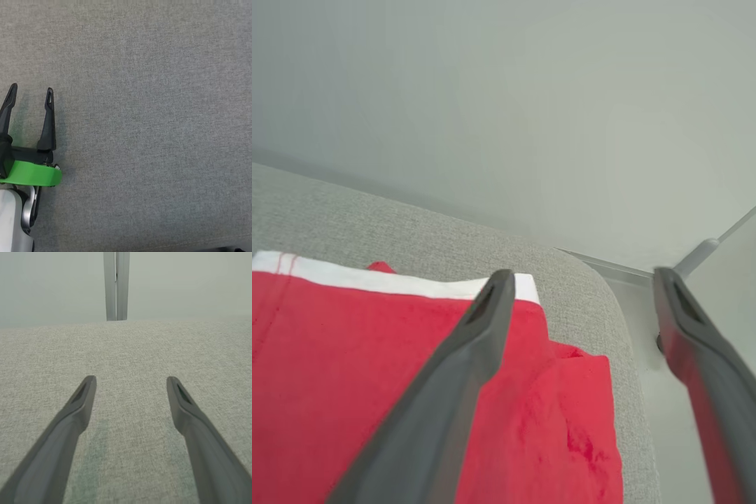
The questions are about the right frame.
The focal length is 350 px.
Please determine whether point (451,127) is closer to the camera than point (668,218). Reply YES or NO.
YES

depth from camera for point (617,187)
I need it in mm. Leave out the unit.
634

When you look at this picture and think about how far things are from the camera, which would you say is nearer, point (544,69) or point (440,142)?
point (544,69)

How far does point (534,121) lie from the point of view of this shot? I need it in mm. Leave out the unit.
542

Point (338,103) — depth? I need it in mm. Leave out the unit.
541

